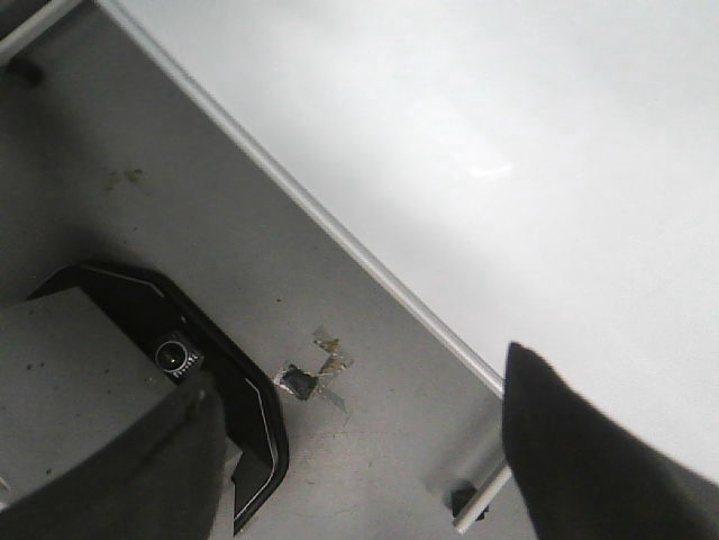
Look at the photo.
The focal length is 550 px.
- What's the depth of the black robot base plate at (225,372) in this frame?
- Roughly 99.8 cm.
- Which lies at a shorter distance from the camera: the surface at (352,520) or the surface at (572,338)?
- The surface at (572,338).
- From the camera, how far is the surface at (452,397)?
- Roughly 113.4 cm.
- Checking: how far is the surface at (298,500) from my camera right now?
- Roughly 108.8 cm.
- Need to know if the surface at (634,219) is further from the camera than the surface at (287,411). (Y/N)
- N.
